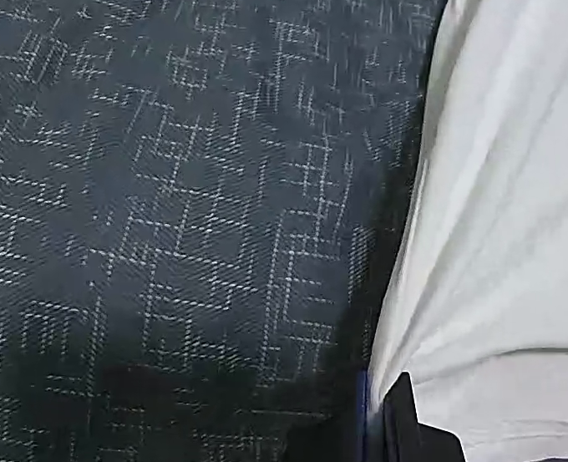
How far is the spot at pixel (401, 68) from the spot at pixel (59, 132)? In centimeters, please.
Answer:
13.7cm
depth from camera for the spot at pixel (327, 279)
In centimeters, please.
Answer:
16.2cm
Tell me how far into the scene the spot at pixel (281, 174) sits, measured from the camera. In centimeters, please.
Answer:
16.6cm
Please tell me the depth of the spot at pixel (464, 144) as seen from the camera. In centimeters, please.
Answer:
16.3cm
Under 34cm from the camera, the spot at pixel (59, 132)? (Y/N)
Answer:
Y
